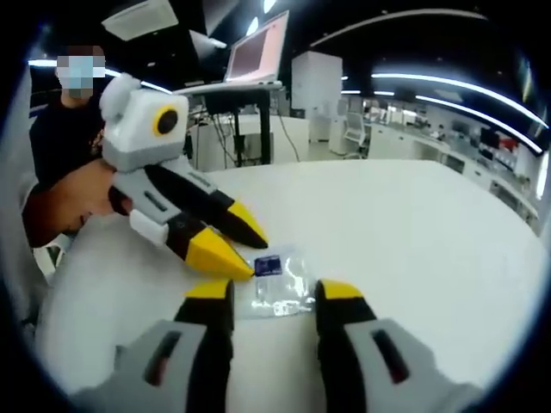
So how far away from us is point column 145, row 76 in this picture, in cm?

~314 cm

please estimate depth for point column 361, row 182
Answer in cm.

~29 cm

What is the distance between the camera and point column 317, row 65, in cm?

~342 cm

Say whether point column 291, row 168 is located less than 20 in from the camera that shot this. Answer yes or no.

yes

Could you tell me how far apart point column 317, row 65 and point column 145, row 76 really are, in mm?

~4769 mm

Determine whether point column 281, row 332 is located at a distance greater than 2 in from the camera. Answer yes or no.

yes

